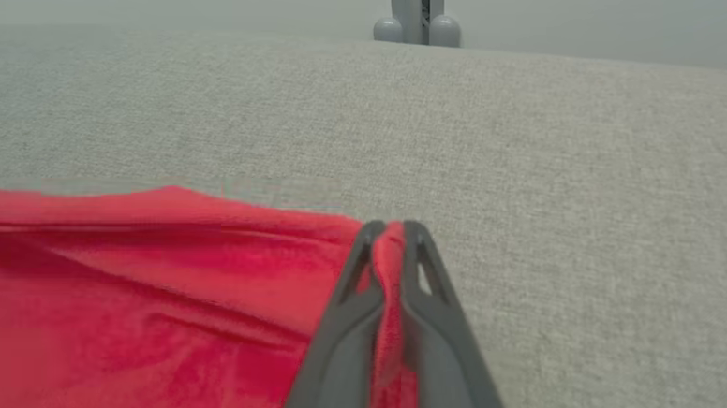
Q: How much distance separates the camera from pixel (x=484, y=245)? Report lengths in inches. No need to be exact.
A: Roughly 6 in
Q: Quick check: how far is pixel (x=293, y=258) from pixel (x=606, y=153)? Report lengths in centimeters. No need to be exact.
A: Roughly 14 cm
